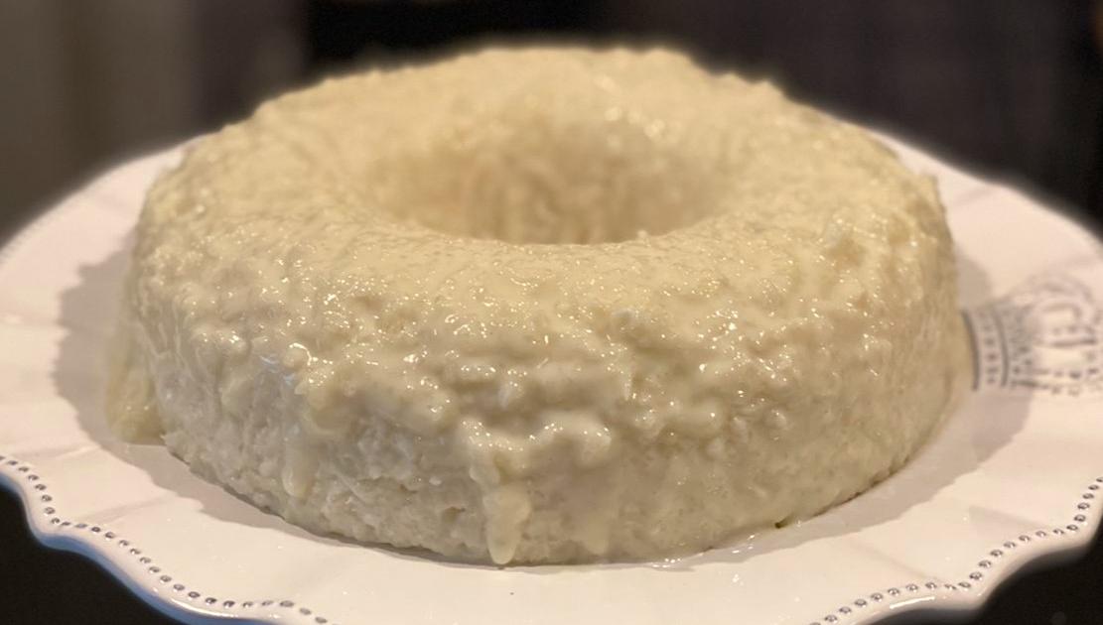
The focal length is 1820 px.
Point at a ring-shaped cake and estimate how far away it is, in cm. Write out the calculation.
Position in the image: (539, 306)
Edges: (129, 306), (956, 306)
Apparent size = 956 - 129 = 827 px
True size ≈ 23.5 cm
Distance from the camera = focal length × true size / apparent size = 1820 × 23.5 / 827 = 51.7 cm
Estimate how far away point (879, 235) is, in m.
0.540
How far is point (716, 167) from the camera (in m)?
0.601
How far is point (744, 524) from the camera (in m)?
0.504
